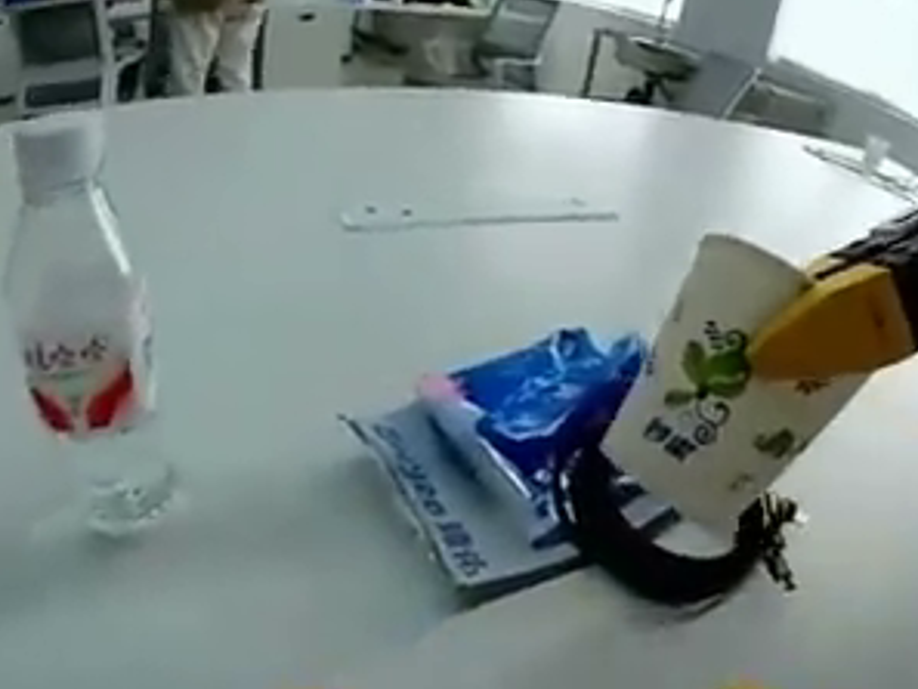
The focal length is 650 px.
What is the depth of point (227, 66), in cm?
220.9
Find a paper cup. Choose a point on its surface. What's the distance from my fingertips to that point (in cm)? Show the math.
Where the fingertips would meet: pixel (523, 666), depth ≈ 12.4 cm
Paper cup: pixel (706, 434), depth ≈ 19.0 cm
Ahead = object depth − fingertip depth = 19.0 − 12.4 = 6.6 cm
Right of the fingertips ≈ 5.3 cm
Down from the fingertips ≈ -4.5 cm
Straight-line distance = √(ahead² + right² + down²) = √(6.6² + 5.3² + (-4.5)²) = 9.6 cm
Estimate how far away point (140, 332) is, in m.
0.205
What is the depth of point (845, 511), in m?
0.353
